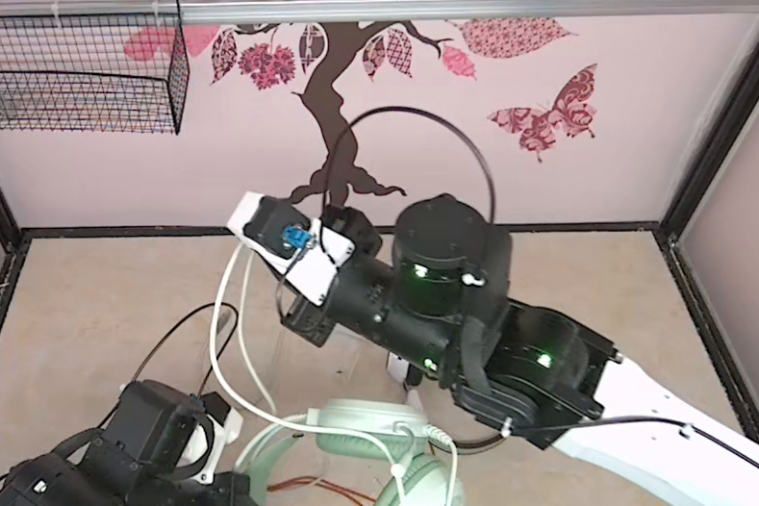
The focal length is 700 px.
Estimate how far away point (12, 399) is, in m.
1.028
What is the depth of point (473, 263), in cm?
40.4
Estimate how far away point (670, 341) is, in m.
1.093
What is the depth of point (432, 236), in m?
0.423
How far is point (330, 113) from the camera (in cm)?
110.4
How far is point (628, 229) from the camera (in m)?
1.262
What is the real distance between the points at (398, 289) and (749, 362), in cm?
91.4
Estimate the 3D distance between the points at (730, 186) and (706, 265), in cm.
14.6
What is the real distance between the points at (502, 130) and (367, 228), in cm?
70.0
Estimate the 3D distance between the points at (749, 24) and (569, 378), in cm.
85.0
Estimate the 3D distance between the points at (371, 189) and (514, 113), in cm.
26.7
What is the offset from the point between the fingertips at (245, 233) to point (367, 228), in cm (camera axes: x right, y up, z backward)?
9.8, -0.1, 4.9
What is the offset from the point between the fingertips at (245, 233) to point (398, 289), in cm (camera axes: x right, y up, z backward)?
11.1, -4.8, 13.4
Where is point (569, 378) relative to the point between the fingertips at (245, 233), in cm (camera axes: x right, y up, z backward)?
21.8, -10.4, 14.1
